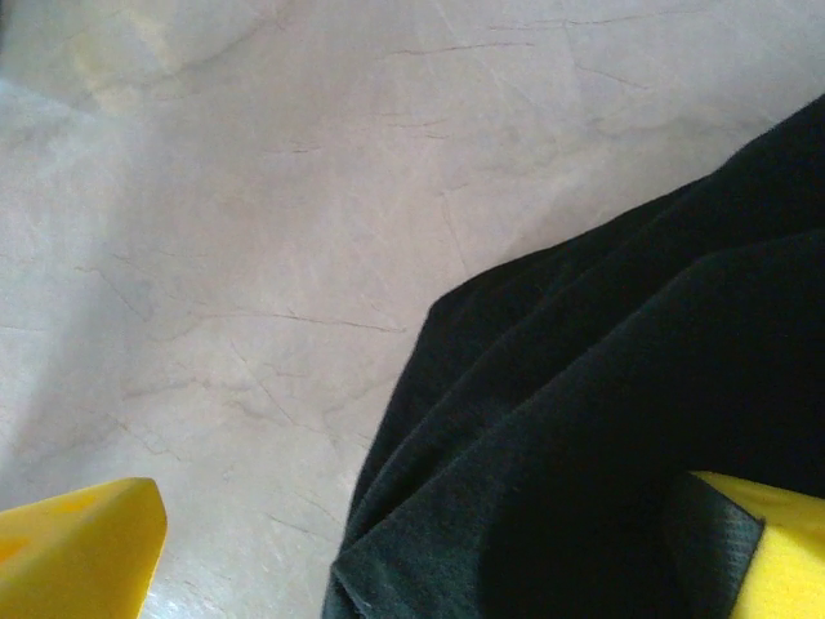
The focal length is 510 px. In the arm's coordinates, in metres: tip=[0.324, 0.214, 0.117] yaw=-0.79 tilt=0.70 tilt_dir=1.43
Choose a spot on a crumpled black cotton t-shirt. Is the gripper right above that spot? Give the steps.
Crumpled black cotton t-shirt: pixel (606, 424)
Spot straight below the gripper: (542, 425)
Gap right in the image: about 0.030 m
Gap up in the image: about 0.010 m
Image right, in the arm's axes = (cos(yaw), sin(yaw)) = (cos(-0.79), sin(-0.79)) = (0.704, -0.710)
Image up, in the arm's axes = (-sin(yaw), cos(yaw)) = (0.710, 0.704)
Move = gap right * image right + gap up * image up = 0.030 * (0.704, -0.710) + 0.010 * (0.710, 0.704) = (0.028, -0.014) m
Target = tip + move = (0.324, 0.214) + (0.028, -0.014) = (0.352, 0.200) m
Length of the move = sqrt(0.028^2 + (-0.014)^2) = 0.031 m
Lined up (within 0.02 m)? 0.031 >= 0.02, so no
